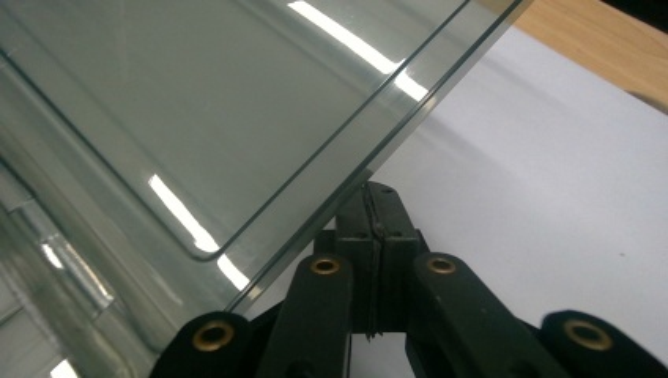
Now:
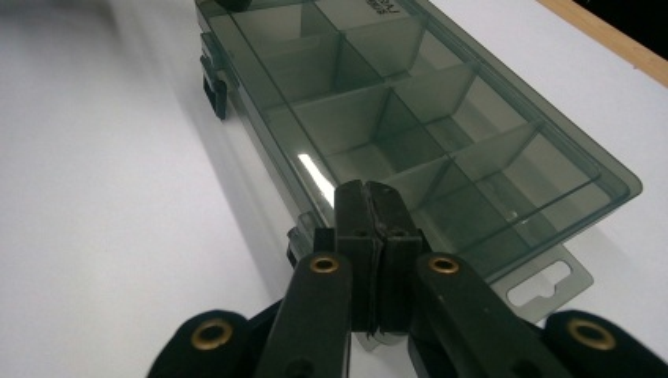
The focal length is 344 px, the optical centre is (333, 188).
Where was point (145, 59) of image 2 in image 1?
out of view
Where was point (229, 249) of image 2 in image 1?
out of view
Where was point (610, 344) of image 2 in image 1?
on the gripper
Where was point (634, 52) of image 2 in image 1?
out of view
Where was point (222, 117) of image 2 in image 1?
out of view
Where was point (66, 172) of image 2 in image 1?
out of view
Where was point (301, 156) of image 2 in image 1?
moved
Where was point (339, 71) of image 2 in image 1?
out of view
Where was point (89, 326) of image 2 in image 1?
out of view
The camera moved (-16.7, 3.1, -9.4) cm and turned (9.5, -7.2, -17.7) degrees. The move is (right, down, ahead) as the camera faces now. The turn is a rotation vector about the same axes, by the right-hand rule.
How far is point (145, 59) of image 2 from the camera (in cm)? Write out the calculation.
Match in image 1: out of view, so can't triangulate
Depth by eye ≈ 21.9 cm
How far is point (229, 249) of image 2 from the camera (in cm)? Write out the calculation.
Match in image 1: out of view, so can't triangulate
Depth by eye ≈ 15.4 cm
